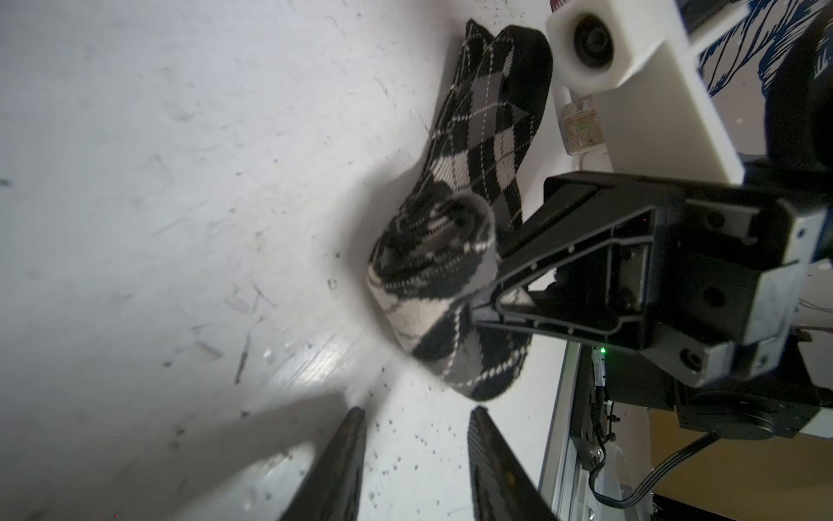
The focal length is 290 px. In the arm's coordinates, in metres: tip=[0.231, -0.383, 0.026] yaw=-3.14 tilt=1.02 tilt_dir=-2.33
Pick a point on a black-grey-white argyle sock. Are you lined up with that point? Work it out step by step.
Black-grey-white argyle sock: pixel (450, 270)
Where the gripper would land if lowered vertically: (376, 412)
Error right in the image: about -0.003 m
Error up in the image: about 0.045 m
Image right, in the arm's axes = (cos(yaw), sin(yaw)) = (cos(-3.14), sin(-3.14)) = (-1.000, -0.002)
Image up, in the arm's axes = (-sin(yaw), cos(yaw)) = (0.002, -1.000)
Move = error right * image right + error up * image up = -0.003 * (-1.000, -0.002) + 0.045 * (0.002, -1.000) = (0.003, -0.045) m
Goal = tip + move = (0.231, -0.383) + (0.003, -0.045) = (0.234, -0.428) m
Distance to move = sqrt(0.003^2 + (-0.045)^2) = 0.045 m
Lined up (within 0.02 m)? 0.045 >= 0.02, so no
